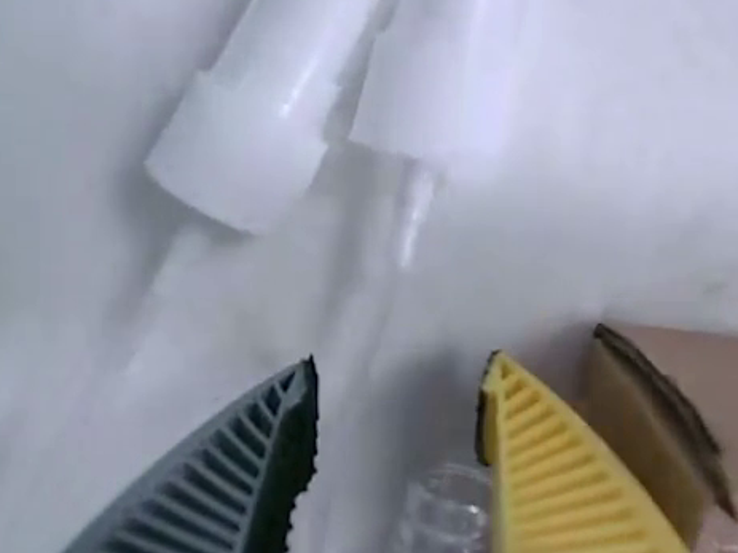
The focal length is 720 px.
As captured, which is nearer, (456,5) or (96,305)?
(456,5)

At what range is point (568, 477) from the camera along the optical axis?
0.326 feet

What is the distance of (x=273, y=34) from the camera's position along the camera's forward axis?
108 mm

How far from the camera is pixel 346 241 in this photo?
129 millimetres

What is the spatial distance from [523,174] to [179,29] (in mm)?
63

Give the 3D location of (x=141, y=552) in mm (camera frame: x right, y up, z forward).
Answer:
(-28, -33, 88)

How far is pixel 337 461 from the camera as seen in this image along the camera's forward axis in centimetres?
13.9

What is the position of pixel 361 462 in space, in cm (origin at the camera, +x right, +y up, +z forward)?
(-0.2, -3.6, 14.0)

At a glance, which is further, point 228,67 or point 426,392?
point 426,392

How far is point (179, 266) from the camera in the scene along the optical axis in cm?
12.9

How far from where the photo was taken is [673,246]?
13.2 cm

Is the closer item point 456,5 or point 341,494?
point 456,5

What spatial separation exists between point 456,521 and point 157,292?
7.3 cm

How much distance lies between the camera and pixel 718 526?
9.2cm

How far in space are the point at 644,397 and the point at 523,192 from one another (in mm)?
40

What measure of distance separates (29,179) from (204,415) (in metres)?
0.05

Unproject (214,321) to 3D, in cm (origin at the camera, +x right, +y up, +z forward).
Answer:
(-2.8, -0.8, 13.1)

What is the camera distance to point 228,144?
0.11m

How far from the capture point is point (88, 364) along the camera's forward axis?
0.13 m

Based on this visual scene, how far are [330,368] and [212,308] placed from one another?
0.080ft

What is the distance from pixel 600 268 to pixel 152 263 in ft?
0.27
